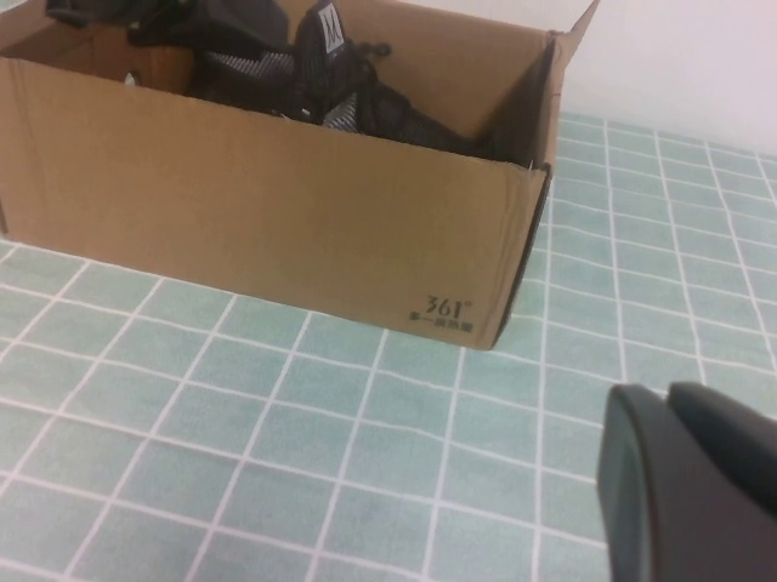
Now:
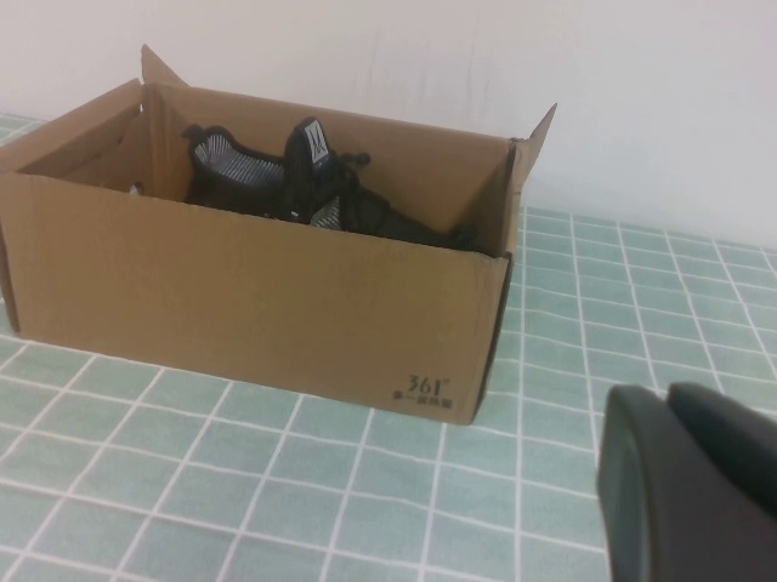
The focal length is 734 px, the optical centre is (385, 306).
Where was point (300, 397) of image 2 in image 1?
[309, 314]
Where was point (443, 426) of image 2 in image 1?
[462, 350]
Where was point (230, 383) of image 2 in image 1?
[233, 297]
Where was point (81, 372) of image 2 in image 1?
[74, 280]
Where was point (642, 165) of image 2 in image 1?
[687, 67]
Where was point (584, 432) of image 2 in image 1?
[612, 360]
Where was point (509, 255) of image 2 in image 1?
[547, 167]
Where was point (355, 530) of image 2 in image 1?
[365, 460]
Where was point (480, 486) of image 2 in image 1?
[499, 417]
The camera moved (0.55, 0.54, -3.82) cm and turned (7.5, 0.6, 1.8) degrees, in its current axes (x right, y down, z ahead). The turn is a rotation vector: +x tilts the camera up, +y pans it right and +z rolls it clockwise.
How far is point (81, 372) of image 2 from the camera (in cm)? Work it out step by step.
Match in image 1: (74, 280)
Lens distortion: small
Without the rotation = (74, 280) rotated by (-7.5, -0.6, -1.8) degrees = (64, 386)
Shift in x = 64 - 81 = -17 px
Pixels from centre = 64 - 385 = -321 px
Depth = (focal length · move right - pixels from centre · move ahead) / shift = (734 · 0.55 - (-321) · (-3.82)) / (-17) = (403.7 - 1226.22) / (-17) = -822.52 / (-17) = 48.4 cm
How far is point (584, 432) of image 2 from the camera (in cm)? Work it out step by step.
Match in image 1: (612, 360)
Lens distortion: small
Without the rotation = (612, 360) rotated by (-7.5, -0.6, -1.8) degrees = (611, 451)
Shift in x = 611 - 584 = 27 px
Pixels from centre = 611 - 385 = 226 px
Depth = (focal length · move right - pixels from centre · move ahead) / shift = (734 · 0.55 - 226 · (-3.82)) / 27 = (403.7 - (-863.32)) / 27 = 1267.02 / 27 = 46.9 cm
